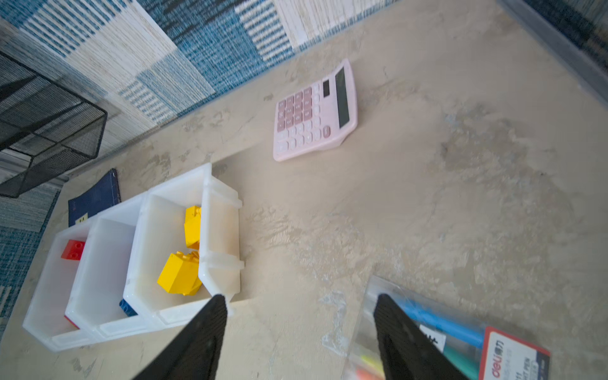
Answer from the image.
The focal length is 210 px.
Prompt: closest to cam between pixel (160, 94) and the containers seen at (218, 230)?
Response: The containers seen at (218, 230).

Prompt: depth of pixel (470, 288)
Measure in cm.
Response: ~20.3 centimetres.

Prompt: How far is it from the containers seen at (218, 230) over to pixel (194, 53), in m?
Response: ~0.371 metres.

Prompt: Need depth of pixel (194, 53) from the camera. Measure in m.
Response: ~0.444 metres.

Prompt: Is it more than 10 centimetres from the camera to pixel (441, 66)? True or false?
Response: True.

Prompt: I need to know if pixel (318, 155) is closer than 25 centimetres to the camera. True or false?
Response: False.

